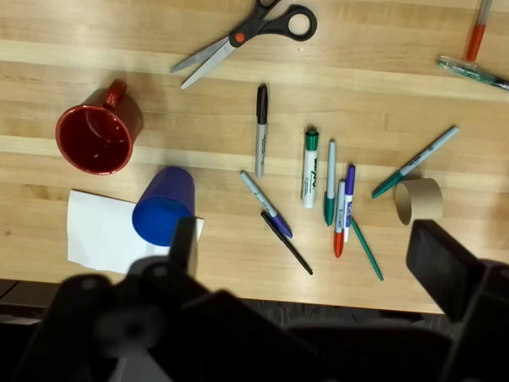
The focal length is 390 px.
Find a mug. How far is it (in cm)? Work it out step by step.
Pixel: (99, 125)
Endpoints: (64, 157), (140, 111)
Size in the image = √((140 - 64)² + (157 - 111)²) = 89 px
Real size ≈ 11.0 cm
Distance from the camera = focal length × real size / size in the image = 390 × 11.0 / 89 = 48.2 cm
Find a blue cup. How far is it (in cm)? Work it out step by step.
Pixel: (166, 203)
Endpoints: (144, 239), (189, 173)
Size in the image = √((189 - 144)² + (239 - 173)²) = 80 px
Real size ≈ 11.3 cm
Distance from the camera = focal length × real size / size in the image = 390 × 11.3 / 80 = 55.1 cm
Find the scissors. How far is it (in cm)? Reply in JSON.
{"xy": [255, 25], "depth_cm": 45.4}
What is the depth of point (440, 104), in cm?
50.7
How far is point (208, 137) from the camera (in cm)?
54.0
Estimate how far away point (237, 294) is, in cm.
68.0
